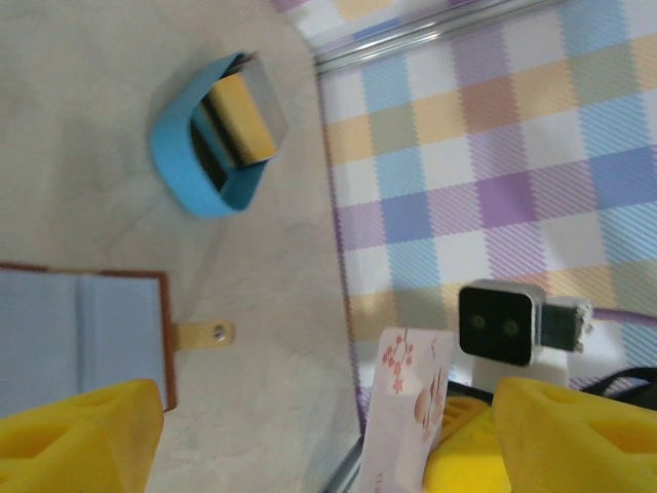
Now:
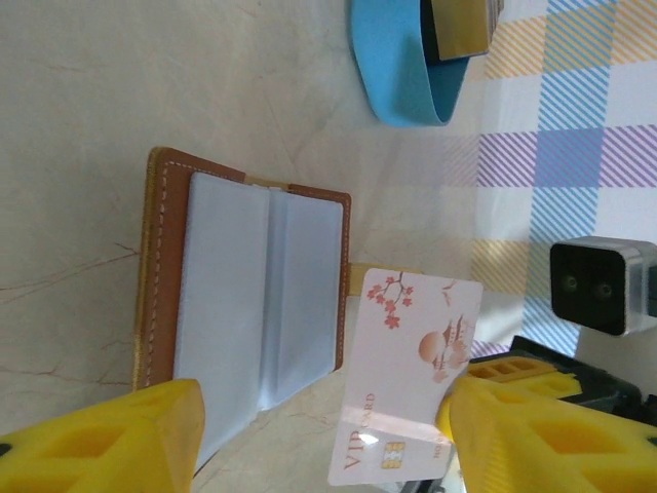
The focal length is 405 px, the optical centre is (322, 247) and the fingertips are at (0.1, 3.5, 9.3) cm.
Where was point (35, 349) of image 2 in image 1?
out of view
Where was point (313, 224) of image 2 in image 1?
[125, 298]
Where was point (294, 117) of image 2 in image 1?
[102, 224]
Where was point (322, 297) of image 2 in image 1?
[144, 352]
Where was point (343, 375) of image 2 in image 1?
[185, 415]
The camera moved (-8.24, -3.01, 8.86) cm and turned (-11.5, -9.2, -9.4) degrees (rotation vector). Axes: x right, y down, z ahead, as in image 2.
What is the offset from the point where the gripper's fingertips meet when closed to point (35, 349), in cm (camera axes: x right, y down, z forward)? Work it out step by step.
Same point in image 1: out of view, so can't triangulate
Estimated depth ≈ 10.4 cm
Right of the camera = (x − centre x) × depth / focal length = (35 − 322) × 10.4 / 405 = -7.4 cm
Down from the camera = (y − centre y) × depth / focal length = (349 − 247) × 10.4 / 405 = 2.6 cm
From the fingertips = (right, down, depth) − fingertips = (-7.4, 2.6, 10.4) − (0.1, 3.5, 9.3) = (-7.5, -0.9, 1.1) cm
Would the fingertips close on that exact spot? no
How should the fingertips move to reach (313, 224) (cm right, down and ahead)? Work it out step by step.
Same point in image 1: (125, 298)
Lens distortion: small
Without the rotation = (125, 298) rotated by (11.5, 9.2, 9.4) degrees = (201, 190)
Disparity in x = 201 − 313 = -112 px
Pixels from centre = 201 − 322 = -121 px
Depth = (focal length × move right − pixels from centre × move ahead) / disparity = (405 × (-8.24) − (-121) × 8.86) / (-112) = (-3337.2 − (-1072.06)) / (-112) = -2265.14 / (-112) = 20.2 cm
Right of the camera = (x − centre x) × depth / focal length = (313 − 322) × 20.2 / 405 = -0.4 cm
Down from the camera = (y − centre y) × depth / focal length = (224 − 247) × 20.2 / 405 = -1.1 cm
From the fingertips = (right, down, depth) − fingertips = (-0.4, -1.1, 20.2) − (0.1, 3.5, 9.3) = (-0.5, -4.6, 10.9) cm
Would the fingertips close on that exact spot? no
